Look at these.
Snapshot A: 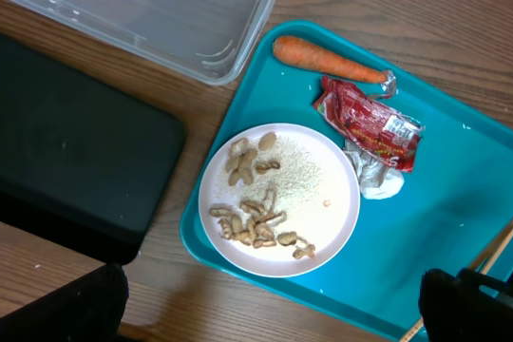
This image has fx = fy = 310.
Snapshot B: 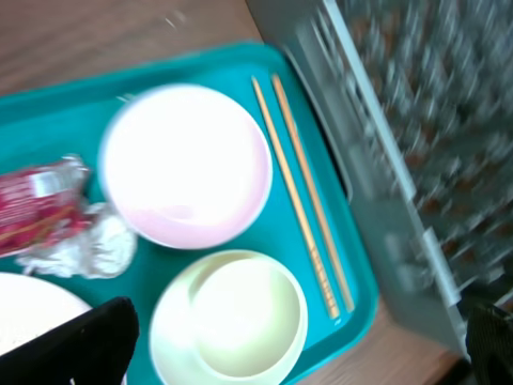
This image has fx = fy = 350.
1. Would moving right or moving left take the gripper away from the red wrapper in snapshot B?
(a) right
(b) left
(a) right
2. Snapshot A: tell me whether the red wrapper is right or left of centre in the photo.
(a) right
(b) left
(a) right
